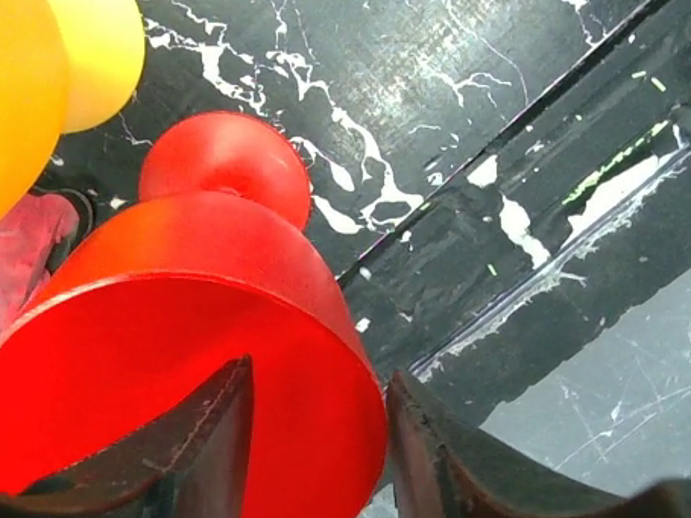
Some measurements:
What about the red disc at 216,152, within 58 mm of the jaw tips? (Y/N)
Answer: N
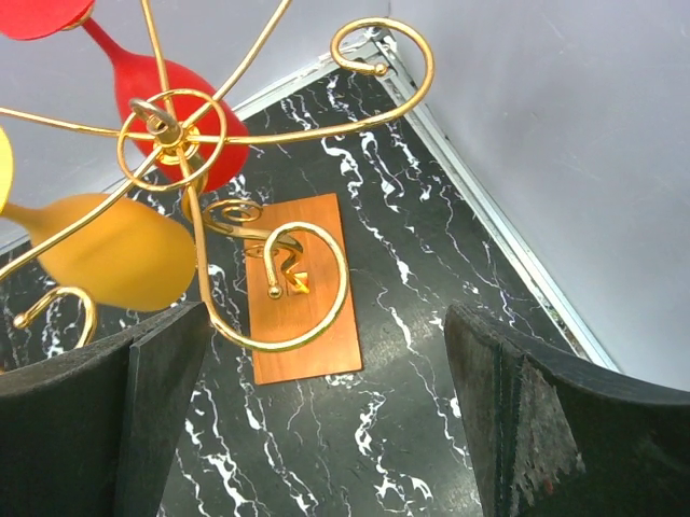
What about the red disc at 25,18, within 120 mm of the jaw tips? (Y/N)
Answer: N
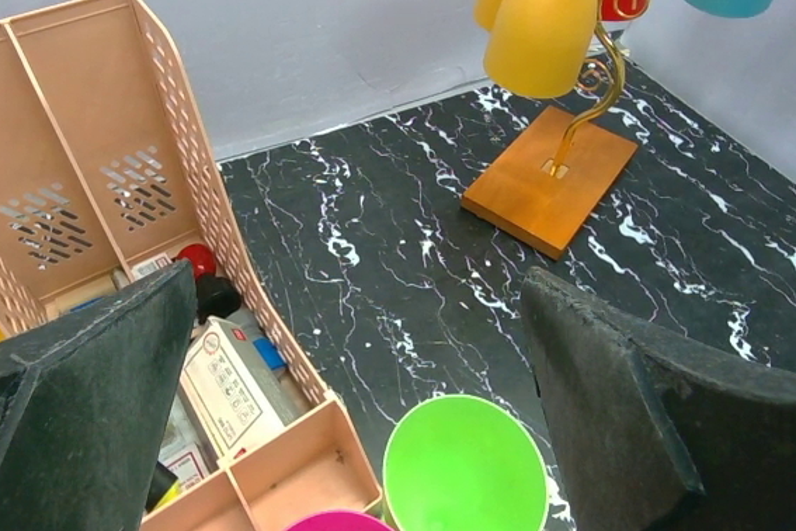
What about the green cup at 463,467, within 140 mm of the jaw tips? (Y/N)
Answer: N
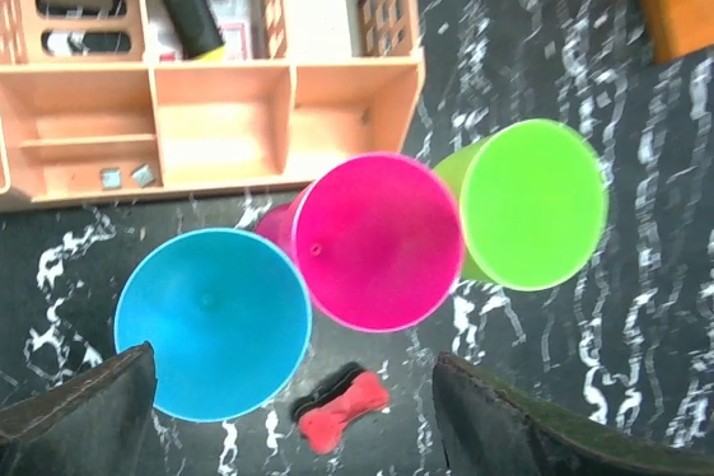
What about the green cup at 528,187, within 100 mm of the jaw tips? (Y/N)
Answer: N
